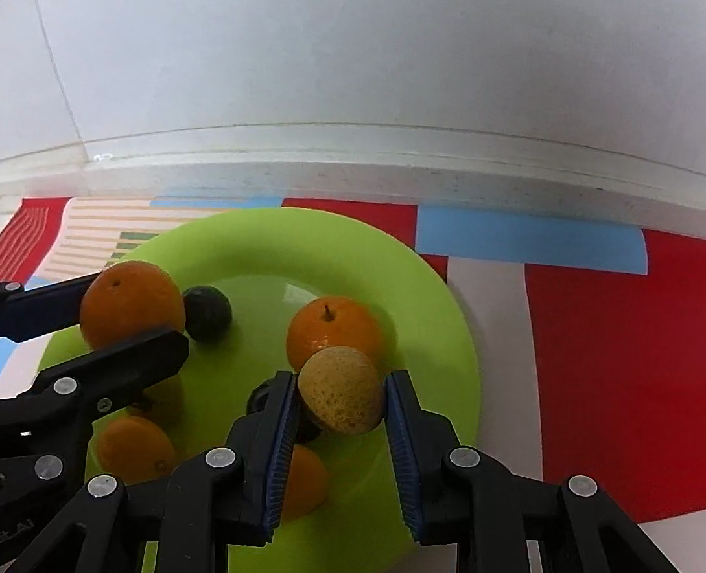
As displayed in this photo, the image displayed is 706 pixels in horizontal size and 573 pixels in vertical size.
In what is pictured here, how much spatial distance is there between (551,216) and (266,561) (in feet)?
0.79

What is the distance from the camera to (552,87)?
0.19m

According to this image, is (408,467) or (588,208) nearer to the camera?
(408,467)

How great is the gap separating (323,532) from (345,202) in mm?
189

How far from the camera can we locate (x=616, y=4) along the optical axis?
0.14m

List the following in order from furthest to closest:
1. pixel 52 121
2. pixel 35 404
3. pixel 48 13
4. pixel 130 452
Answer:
pixel 52 121 → pixel 48 13 → pixel 130 452 → pixel 35 404

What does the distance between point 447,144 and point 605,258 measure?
0.403 feet

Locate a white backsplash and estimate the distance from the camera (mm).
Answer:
(400, 23), 179 mm

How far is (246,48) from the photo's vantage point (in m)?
0.20

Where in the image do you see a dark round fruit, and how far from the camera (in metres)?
(209, 313), 0.181 metres

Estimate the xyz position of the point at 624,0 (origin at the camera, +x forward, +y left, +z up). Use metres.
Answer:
(0.135, -0.149, 0.152)

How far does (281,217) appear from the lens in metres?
0.23

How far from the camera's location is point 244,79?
0.22m

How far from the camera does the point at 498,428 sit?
160 mm

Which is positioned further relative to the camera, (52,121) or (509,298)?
(52,121)

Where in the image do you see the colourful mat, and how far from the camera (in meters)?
[659, 348], 0.174 meters

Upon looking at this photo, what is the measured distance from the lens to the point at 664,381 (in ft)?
0.53

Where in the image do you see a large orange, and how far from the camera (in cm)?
[131,305], 12.1 cm

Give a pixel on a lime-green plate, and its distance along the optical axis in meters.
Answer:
(335, 244), 0.220 meters

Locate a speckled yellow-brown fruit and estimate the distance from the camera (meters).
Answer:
(341, 390), 0.107 meters

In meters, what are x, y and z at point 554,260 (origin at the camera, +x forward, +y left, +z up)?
(0.220, -0.122, 0.015)

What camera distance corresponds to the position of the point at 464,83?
0.653 ft

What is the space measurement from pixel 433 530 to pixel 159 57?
28.1cm
